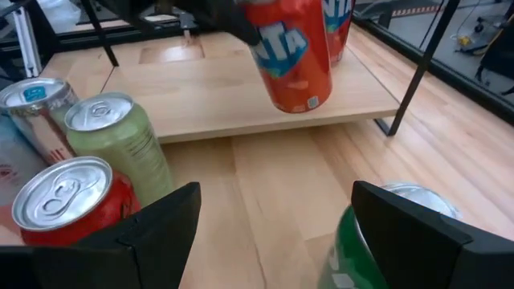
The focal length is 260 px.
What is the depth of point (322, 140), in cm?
35.3
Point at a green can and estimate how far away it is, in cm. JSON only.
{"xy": [109, 135], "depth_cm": 20.4}
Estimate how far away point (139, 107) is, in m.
0.23
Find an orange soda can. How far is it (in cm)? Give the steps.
Pixel: (290, 53)
Edges: (254, 59), (327, 49)
Size in the image = √((327 - 254)² + (59 - 49)²) = 74 px
True size ≈ 6.1 cm
Depth = focal length × true size / size in the image = 260 × 6.1 / 74 = 21.4 cm
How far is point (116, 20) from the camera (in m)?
0.67
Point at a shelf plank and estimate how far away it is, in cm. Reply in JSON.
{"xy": [202, 96], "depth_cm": 36.0}
